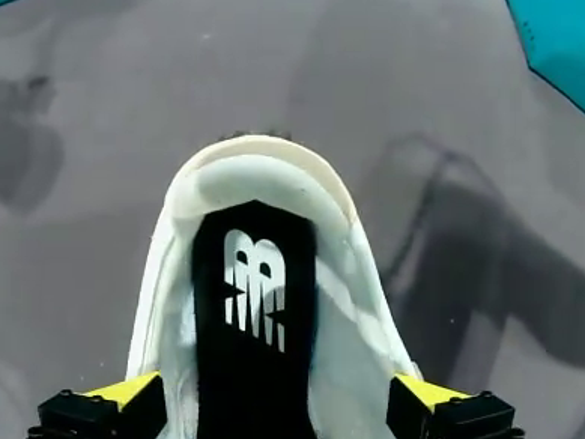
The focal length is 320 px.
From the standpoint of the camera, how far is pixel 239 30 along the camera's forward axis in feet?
0.696

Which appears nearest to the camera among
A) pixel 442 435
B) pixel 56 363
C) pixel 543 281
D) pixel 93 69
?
pixel 442 435

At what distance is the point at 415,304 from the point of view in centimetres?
19.9

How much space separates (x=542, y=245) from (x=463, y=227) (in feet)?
0.337

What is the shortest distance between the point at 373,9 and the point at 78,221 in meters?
0.291

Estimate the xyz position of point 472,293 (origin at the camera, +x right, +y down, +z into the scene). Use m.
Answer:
(0.137, 0.051, 0.207)

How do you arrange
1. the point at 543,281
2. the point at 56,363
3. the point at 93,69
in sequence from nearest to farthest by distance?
1. the point at 56,363
2. the point at 93,69
3. the point at 543,281

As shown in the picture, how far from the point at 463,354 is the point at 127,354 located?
0.241 metres

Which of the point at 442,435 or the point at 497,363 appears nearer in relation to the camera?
the point at 442,435

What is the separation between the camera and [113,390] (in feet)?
0.248

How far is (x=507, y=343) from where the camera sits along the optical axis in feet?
0.675

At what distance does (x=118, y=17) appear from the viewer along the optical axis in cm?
20.3

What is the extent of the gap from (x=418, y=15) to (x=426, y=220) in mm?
202

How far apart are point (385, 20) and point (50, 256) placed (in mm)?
325

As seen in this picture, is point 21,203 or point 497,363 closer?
point 21,203

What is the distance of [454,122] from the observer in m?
0.225

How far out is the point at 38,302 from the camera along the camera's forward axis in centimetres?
16.5

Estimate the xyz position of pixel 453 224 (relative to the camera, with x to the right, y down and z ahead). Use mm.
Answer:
(118, 1, 211)

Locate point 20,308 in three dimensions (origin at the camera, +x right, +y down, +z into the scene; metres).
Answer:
(-0.200, 0.057, 0.161)

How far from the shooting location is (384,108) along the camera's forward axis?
8.53 inches

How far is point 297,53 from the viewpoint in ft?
0.704

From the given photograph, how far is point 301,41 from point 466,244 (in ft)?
0.642
